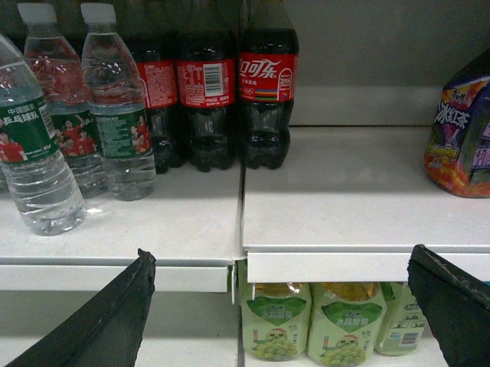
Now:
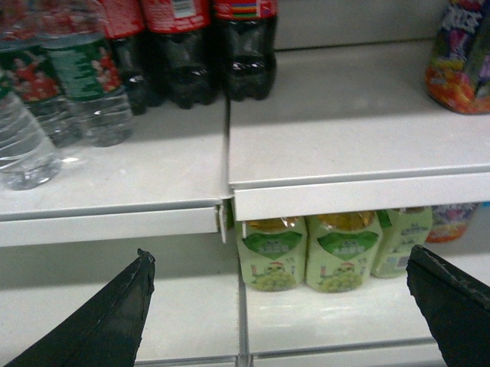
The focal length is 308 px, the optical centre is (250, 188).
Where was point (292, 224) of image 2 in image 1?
[297, 290]
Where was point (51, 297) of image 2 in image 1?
hidden
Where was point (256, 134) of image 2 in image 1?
[269, 200]
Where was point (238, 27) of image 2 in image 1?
[259, 107]
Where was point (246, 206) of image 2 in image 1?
[257, 268]
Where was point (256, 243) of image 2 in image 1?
[260, 307]
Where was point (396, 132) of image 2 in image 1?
[398, 209]
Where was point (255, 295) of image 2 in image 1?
[254, 363]
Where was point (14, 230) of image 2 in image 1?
[33, 274]
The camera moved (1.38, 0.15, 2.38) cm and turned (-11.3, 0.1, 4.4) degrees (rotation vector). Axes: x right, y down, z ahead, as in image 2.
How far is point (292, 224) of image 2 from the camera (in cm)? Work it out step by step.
In image 1: (297, 290)
Lens distortion: small
With the camera's turn undone = (297, 290) rotated by (11.3, -0.1, -4.4) degrees = (300, 222)
Disparity in x = 300 - 292 = 8 px, too small to triangulate
Depth ≈ 36.7 cm
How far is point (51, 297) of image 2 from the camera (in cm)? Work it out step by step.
In image 1: hidden, so can't triangulate
Depth ≈ 51.2 cm
